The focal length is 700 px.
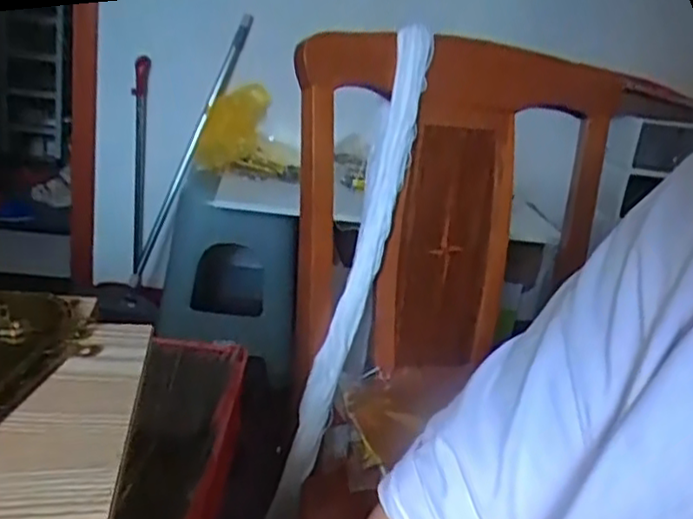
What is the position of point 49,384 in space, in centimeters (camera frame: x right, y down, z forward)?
(-16.8, 7.1, 39.6)

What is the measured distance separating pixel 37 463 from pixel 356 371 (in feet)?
2.116

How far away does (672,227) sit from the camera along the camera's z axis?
25.3cm

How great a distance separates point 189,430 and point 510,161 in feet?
1.928

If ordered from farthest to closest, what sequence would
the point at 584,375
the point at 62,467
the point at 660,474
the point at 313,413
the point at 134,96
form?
the point at 134,96 → the point at 313,413 → the point at 62,467 → the point at 584,375 → the point at 660,474

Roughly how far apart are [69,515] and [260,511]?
1497 millimetres

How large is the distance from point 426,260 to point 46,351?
0.649 m

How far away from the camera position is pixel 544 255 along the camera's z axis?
7.807 feet

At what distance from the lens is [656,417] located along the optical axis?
221 mm

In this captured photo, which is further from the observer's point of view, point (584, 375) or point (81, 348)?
point (81, 348)

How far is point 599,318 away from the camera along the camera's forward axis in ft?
0.897

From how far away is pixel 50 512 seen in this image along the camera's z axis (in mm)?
299

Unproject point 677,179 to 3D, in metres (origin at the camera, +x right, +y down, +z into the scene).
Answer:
(0.127, -0.031, 0.268)

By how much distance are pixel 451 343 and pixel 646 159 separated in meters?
1.533

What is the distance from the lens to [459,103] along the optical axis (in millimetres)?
987

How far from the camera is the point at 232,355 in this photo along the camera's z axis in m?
1.017

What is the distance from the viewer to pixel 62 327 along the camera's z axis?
46.0 cm

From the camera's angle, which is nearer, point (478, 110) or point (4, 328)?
point (4, 328)

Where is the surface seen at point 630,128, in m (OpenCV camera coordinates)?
(0.885, -0.408, 2.184)

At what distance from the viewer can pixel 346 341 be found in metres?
0.915

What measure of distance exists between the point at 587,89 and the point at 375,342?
480 mm

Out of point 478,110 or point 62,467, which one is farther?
point 478,110

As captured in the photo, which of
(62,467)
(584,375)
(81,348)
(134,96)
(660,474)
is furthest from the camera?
(134,96)
